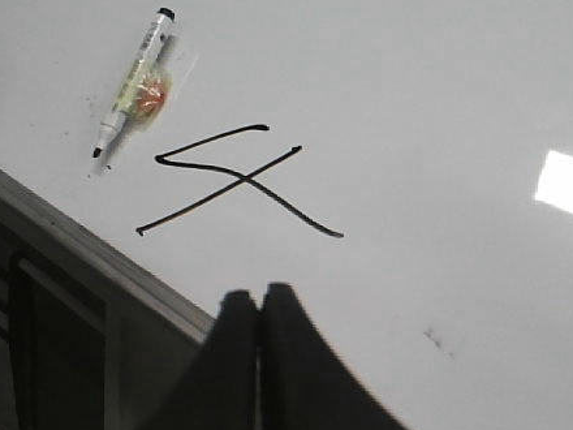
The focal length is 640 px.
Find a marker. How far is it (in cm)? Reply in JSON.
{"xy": [124, 102], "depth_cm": 47.0}
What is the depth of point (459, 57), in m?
0.41
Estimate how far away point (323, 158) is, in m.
0.41
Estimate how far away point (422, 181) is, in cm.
38.0
